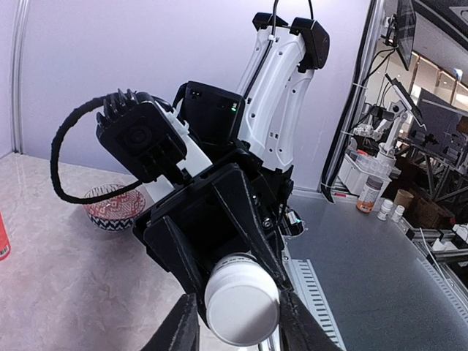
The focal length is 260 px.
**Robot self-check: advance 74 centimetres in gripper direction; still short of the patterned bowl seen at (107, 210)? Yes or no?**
No.

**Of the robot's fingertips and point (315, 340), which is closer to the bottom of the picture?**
Point (315, 340) is closer to the bottom edge than the robot's fingertips.

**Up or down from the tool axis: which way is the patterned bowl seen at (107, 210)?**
It's down.

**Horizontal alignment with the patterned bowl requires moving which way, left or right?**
Left.

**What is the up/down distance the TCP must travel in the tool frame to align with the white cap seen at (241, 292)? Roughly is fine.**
Up by 1 centimetre.

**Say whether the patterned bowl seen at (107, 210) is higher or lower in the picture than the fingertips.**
The patterned bowl seen at (107, 210) is higher in the picture.

